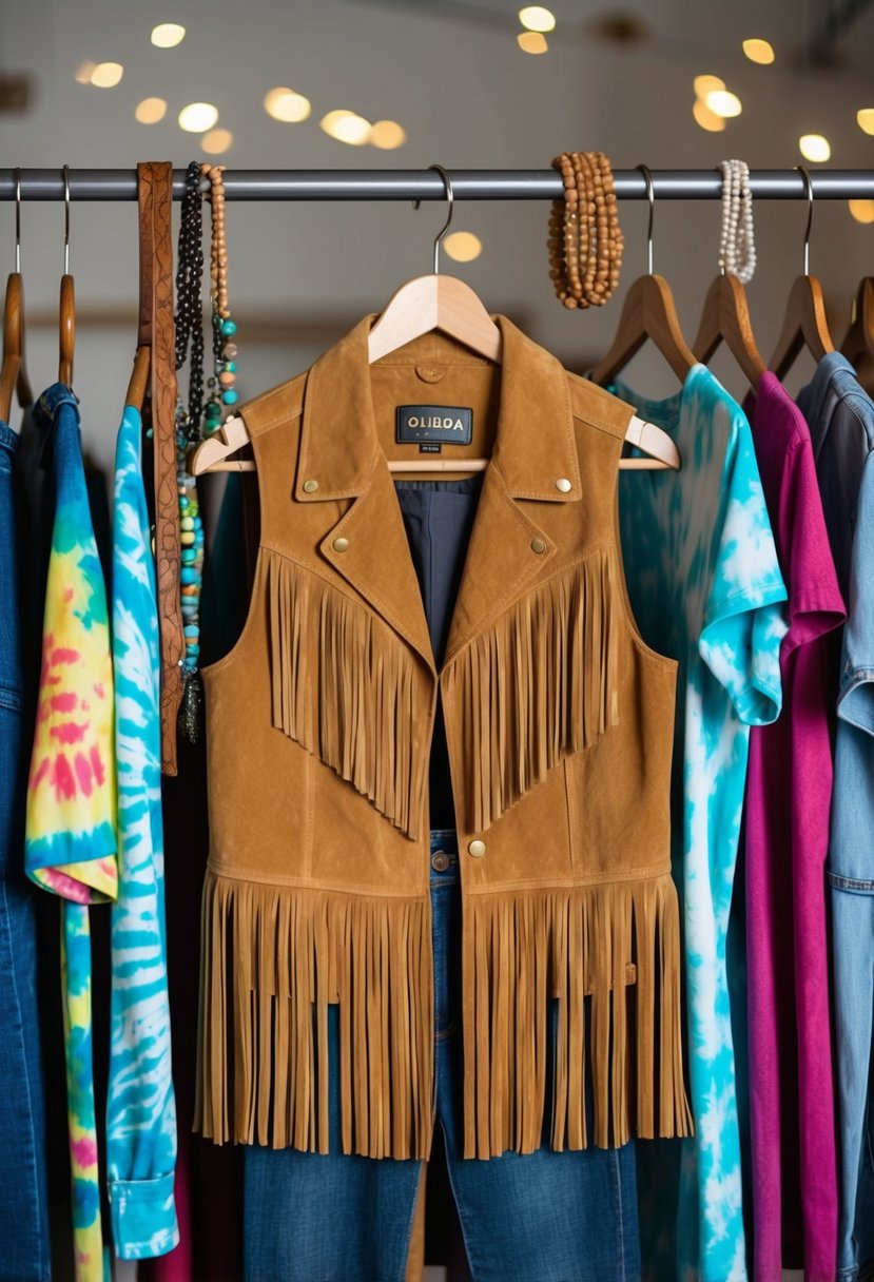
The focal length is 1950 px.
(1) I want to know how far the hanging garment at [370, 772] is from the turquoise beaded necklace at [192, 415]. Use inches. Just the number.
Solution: 13.6
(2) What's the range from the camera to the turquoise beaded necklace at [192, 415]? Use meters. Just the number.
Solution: 1.691
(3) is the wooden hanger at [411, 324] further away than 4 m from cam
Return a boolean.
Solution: False
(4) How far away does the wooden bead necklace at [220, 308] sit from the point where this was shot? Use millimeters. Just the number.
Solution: 1650
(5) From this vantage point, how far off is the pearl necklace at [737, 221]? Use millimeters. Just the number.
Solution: 1769
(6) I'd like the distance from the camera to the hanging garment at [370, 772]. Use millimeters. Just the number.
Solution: 1652
